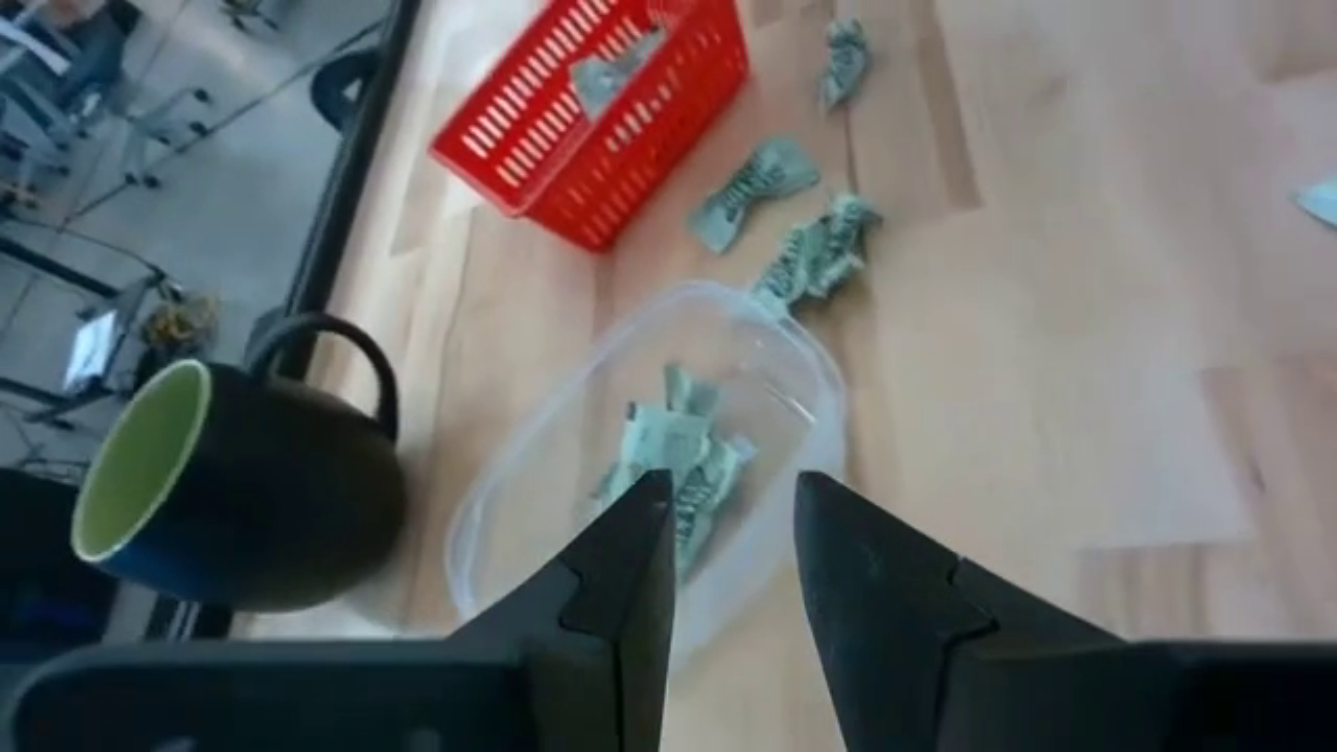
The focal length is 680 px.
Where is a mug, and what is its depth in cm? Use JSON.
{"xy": [243, 498], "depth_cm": 25.8}
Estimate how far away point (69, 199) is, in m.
3.45
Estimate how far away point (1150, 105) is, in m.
0.23
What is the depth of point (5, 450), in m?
2.53
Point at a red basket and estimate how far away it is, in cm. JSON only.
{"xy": [569, 170], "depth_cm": 29.9}
